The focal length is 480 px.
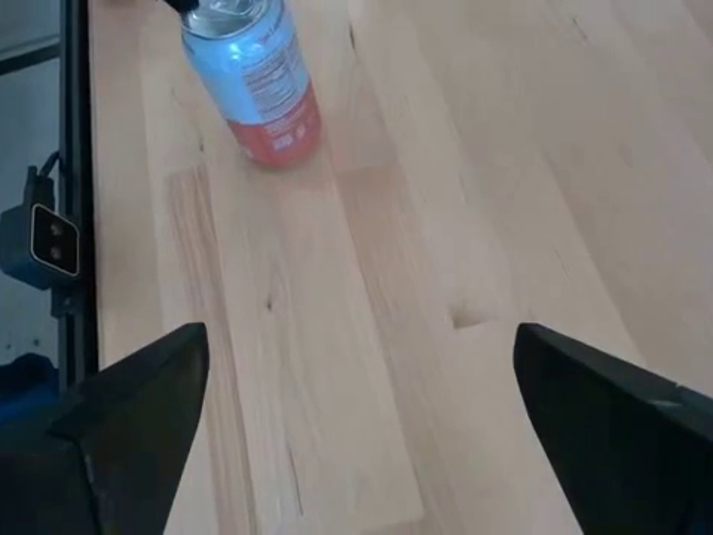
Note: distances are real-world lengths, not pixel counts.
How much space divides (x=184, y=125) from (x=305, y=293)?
18.0 cm

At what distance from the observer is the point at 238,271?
0.333 meters

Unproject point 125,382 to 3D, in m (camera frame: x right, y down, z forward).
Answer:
(-0.035, 0.018, 0.072)

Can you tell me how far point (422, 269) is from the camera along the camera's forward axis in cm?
31.9

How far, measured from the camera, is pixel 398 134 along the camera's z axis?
0.359 metres

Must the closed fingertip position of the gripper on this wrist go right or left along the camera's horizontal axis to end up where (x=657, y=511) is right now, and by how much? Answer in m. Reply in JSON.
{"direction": "right", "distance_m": 0.040}

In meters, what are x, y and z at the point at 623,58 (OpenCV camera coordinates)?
(0.192, -0.151, 0.361)

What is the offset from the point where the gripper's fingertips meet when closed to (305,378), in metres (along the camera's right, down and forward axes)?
(-0.035, 0.050, 0.192)

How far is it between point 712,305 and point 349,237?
0.219 m

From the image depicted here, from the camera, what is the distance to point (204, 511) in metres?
0.279

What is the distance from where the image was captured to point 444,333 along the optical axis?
303 mm

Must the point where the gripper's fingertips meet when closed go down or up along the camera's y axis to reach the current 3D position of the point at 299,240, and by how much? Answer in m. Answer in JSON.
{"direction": "up", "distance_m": 0.038}

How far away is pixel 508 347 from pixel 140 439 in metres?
0.258

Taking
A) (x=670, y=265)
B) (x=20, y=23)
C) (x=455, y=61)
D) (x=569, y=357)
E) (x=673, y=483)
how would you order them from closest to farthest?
(x=673, y=483) → (x=569, y=357) → (x=670, y=265) → (x=455, y=61) → (x=20, y=23)

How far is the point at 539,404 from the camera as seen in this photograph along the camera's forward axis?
0.329 ft

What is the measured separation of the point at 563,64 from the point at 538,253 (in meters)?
0.153

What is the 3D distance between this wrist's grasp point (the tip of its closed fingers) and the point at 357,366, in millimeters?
196

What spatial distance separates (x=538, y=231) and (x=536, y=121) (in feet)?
0.281

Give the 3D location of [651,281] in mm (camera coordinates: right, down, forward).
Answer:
(176, 9, 302)

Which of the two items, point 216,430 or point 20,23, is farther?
point 20,23

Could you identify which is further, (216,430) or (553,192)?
(553,192)

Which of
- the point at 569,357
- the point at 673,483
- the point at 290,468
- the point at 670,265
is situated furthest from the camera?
the point at 670,265

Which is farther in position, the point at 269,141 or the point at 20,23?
the point at 20,23

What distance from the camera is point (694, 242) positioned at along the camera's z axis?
1.008 feet

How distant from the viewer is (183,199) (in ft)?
1.177

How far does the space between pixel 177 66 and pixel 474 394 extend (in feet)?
1.167

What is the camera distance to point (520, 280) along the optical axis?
310 millimetres
